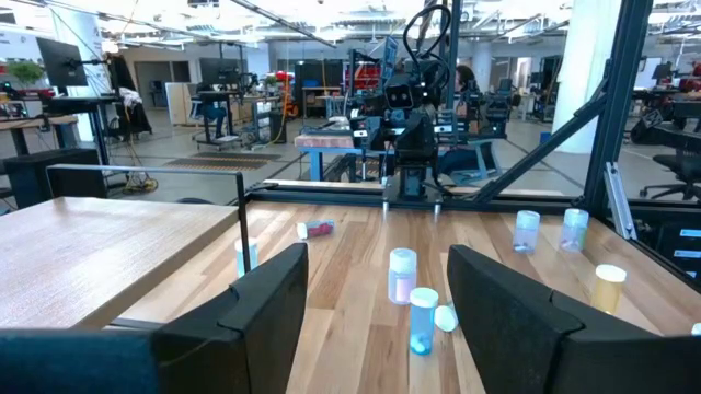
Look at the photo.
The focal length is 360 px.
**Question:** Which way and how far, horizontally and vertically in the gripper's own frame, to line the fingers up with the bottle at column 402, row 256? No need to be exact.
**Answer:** right 47 mm / down 150 mm

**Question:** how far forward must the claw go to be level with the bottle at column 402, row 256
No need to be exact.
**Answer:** 274 mm

